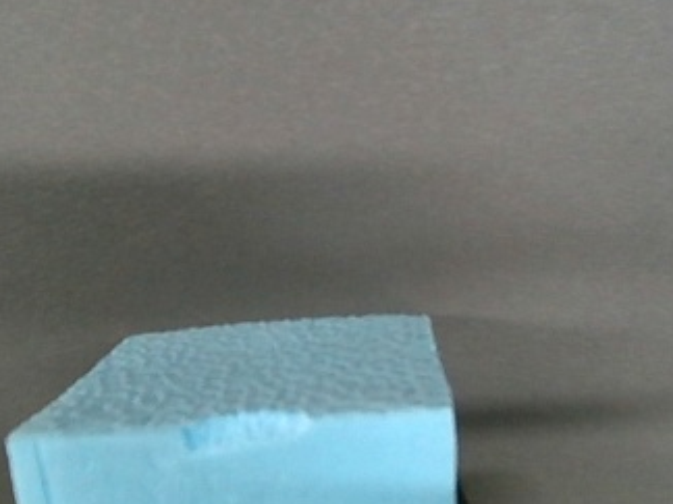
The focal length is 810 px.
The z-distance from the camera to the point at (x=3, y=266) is 15 centimetres.
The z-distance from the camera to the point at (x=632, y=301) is 16 centimetres.
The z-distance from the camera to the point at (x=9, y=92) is 15 centimetres.
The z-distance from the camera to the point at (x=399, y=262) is 15 centimetres.
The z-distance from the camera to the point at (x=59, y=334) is 16 centimetres.
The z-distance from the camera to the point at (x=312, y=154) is 15 centimetres.
